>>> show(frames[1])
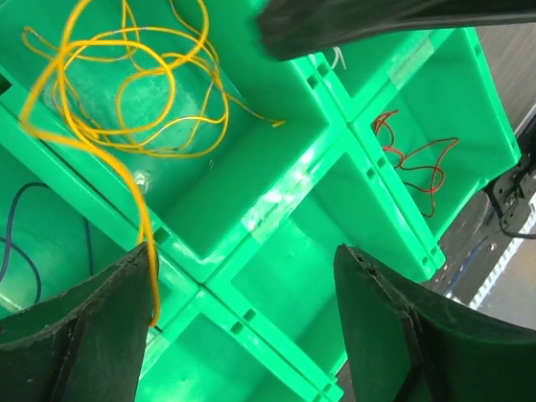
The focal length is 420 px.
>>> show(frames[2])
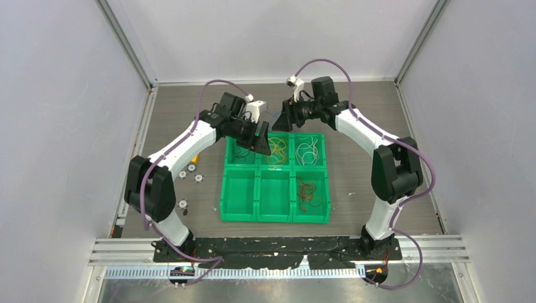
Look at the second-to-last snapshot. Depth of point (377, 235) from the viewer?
12.0 inches.

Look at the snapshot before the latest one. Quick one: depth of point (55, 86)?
8.6 inches.

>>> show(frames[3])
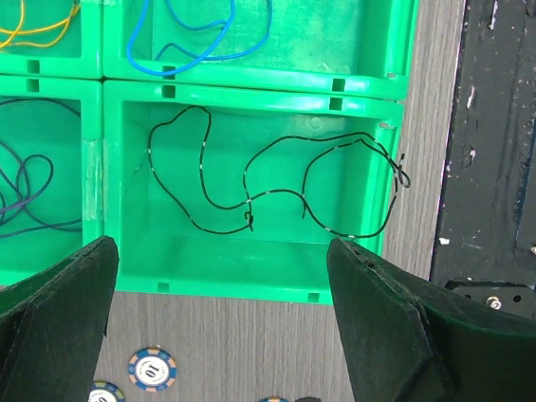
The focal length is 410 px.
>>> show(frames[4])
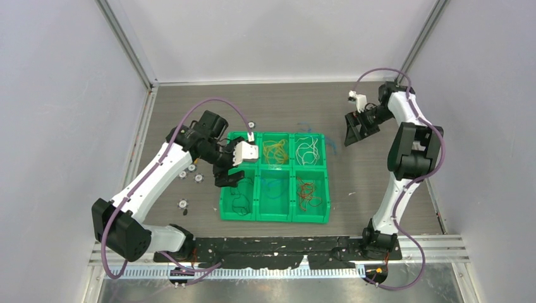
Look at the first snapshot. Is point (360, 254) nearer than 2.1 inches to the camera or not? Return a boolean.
False

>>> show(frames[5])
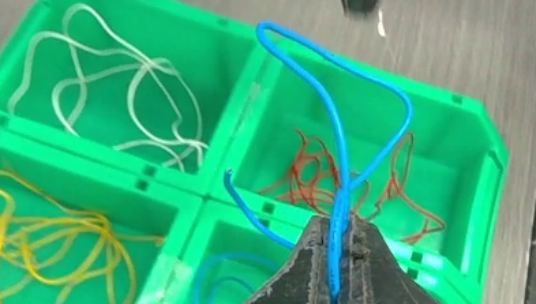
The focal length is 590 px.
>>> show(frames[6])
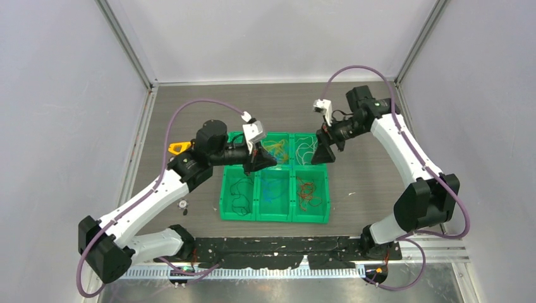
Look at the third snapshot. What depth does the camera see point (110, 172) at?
8.5 inches.

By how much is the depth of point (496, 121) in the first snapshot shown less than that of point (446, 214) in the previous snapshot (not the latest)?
4.2 inches.

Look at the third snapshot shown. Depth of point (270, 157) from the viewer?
11.9 inches.

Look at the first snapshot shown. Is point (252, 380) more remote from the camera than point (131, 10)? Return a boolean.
True

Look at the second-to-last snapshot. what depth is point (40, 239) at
15.7 inches.

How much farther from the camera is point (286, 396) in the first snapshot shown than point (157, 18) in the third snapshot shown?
2.0 inches.

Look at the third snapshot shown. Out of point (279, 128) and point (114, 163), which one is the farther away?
Point (279, 128).

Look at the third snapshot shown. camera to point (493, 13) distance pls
11.6 inches.

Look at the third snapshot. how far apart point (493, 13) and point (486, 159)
4.0 inches.

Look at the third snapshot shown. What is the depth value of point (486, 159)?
12.5 inches.

